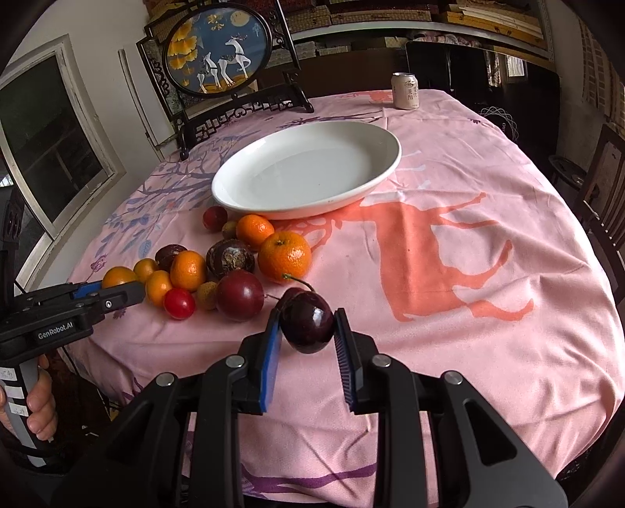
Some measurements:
the surface at (351, 176) depth (from camera): 0.282 metres
depth to the surface at (433, 298): 0.160 metres
line length the surface at (224, 274) to the surface at (433, 298): 0.170 metres
the surface at (295, 451) depth: 0.104 metres
larger camera distance the surface at (140, 134) or the surface at (200, 313): the surface at (140, 134)
the surface at (224, 274)/the surface at (364, 353) farther from lens: the surface at (224, 274)
the surface at (295, 451) / the surface at (200, 313) distance: 0.145 metres
